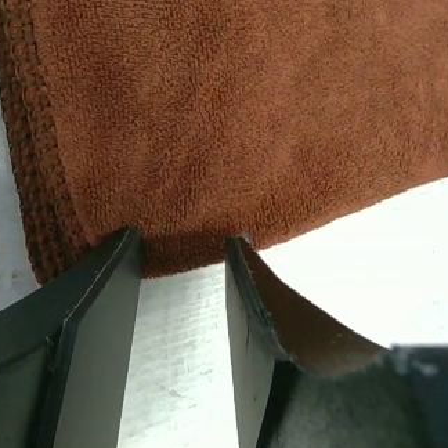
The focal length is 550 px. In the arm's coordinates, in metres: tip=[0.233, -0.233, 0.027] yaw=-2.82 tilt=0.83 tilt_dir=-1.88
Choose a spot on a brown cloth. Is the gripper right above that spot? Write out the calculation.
Brown cloth: pixel (253, 39)
Where the gripper would land: (172, 241)
Offset right in the picture ~ 0.026 m
Offset up in the picture ~ 0.055 m
Picture right, in the arm's axes = (cos(yaw), sin(yaw)) = (cos(-2.82), sin(-2.82)) = (-0.949, -0.316)
Picture up, in the arm's axes = (-sin(yaw), cos(yaw)) = (0.316, -0.949)
Move = offset right * picture right + offset up * picture up = 0.026 * (-0.949, -0.316) + 0.055 * (0.316, -0.949) = (-0.007, -0.060) m
Target = tip + move = (0.233, -0.233) + (-0.007, -0.060) = (0.226, -0.293) m
Distance to move = sqrt((-0.007)**2 + (-0.060)**2) = 0.060 m
Lined up (within 0.02 m)? 0.060 >= 0.02, so no
